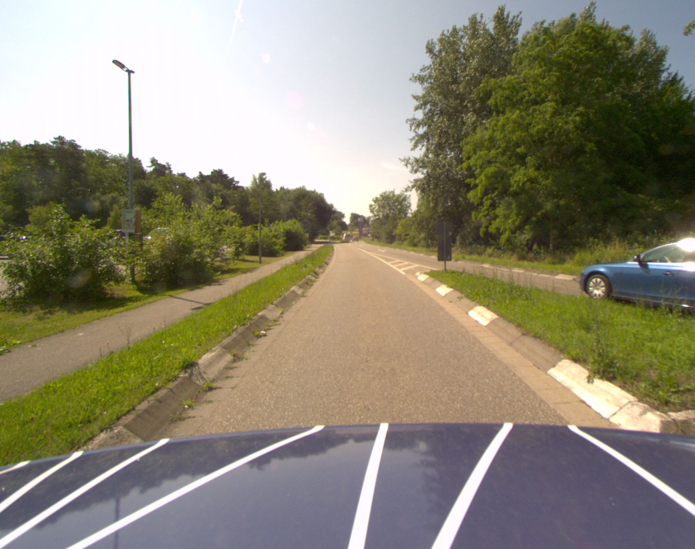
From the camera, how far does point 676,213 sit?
1586cm

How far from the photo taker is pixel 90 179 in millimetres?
75452

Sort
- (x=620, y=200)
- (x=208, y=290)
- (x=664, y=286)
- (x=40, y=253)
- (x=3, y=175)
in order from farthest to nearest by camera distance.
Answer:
(x=3, y=175), (x=620, y=200), (x=208, y=290), (x=40, y=253), (x=664, y=286)

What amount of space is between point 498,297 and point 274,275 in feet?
36.1

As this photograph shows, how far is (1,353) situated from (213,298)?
5201 millimetres

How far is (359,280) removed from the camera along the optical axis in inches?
535

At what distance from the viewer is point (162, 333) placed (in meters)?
7.38

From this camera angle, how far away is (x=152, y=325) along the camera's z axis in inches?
333

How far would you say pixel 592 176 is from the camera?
17.4 m

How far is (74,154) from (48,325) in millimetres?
80470

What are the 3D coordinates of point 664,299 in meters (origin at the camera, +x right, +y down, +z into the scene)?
(5.66, 0.45, 6.02)

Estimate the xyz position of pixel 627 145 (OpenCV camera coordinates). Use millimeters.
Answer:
(15630, -7111, 18220)

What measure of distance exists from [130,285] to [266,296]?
24.7 ft

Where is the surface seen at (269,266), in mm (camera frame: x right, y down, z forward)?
(-4602, -583, 23386)

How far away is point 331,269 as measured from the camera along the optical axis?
18.5 m

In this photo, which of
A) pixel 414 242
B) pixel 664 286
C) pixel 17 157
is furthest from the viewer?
pixel 17 157

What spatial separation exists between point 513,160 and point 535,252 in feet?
22.9

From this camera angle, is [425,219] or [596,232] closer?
[596,232]

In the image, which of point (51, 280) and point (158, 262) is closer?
point (51, 280)

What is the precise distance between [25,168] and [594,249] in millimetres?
92832

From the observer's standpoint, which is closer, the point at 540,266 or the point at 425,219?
the point at 540,266

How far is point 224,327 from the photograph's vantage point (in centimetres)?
675

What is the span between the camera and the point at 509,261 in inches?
794
